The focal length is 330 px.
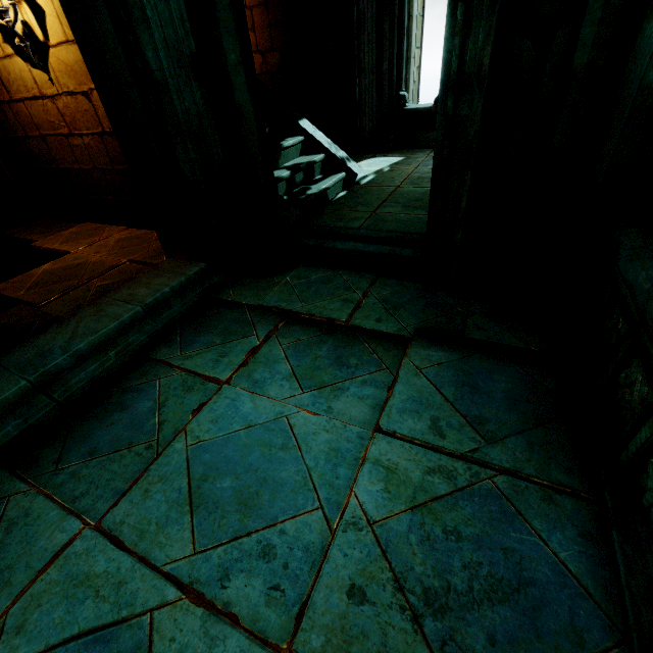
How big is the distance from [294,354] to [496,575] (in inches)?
61.1

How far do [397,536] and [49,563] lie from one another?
4.57 ft

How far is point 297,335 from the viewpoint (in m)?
2.44

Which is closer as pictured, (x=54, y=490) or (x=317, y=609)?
(x=317, y=609)

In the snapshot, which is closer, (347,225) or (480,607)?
(480,607)

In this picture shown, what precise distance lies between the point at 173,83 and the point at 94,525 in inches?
113

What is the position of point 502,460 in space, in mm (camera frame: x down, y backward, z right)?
(606, -1474, 794)

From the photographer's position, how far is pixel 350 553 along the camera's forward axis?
1.24m

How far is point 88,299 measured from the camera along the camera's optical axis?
9.75ft

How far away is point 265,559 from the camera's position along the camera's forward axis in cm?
128

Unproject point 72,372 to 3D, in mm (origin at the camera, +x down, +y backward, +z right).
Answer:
(304, -2137, -1659)

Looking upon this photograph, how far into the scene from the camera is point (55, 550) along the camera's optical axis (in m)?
1.35

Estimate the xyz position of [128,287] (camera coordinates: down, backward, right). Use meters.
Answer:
(-0.34, -2.81, -1.71)

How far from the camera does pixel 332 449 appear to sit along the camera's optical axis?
1637mm

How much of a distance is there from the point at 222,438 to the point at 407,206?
136 inches

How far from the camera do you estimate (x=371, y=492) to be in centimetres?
141

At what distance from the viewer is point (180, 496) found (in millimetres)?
1518

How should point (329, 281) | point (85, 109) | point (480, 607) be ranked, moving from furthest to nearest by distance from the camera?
1. point (85, 109)
2. point (329, 281)
3. point (480, 607)

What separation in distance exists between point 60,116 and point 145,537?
187 inches

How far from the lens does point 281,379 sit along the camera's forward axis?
2098 mm

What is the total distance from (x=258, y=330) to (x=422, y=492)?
1.59 metres

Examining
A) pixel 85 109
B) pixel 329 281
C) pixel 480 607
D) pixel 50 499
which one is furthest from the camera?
pixel 85 109

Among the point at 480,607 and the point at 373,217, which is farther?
the point at 373,217
